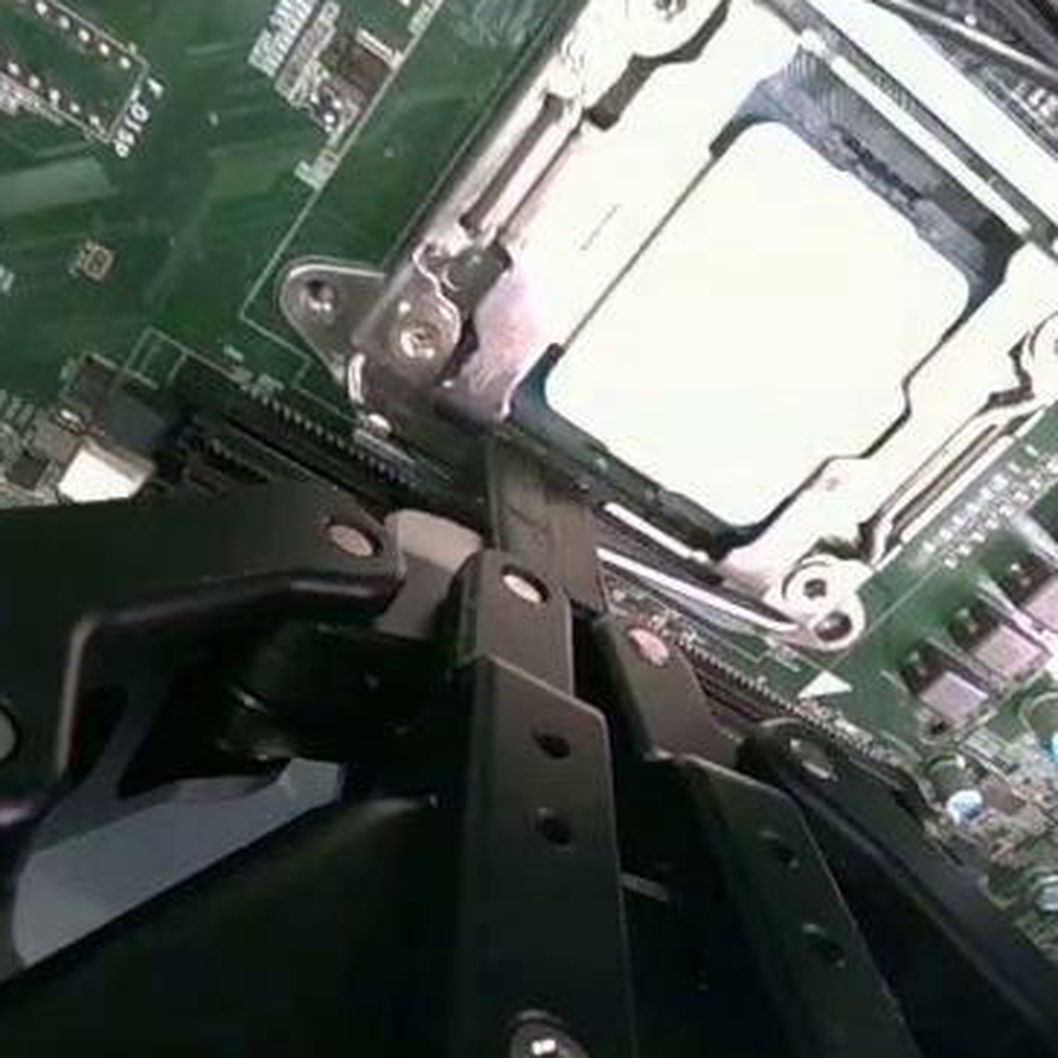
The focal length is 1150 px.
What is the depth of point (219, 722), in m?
0.107
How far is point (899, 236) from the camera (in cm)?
13.9
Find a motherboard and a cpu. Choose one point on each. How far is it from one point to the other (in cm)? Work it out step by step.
Motherboard: pixel (85, 228), depth ≈ 14.2 cm
Cpu: pixel (757, 315), depth ≈ 14.4 cm
Offset in the image plane ≈ 8.4 cm
Depth offset = 14.4 − 14.2 = 0.2 cm
Total distance = √(offset in the image plane² + depth offset²) = √(8.4² + 0.2²) = 8.4 cm
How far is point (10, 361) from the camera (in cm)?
15.1
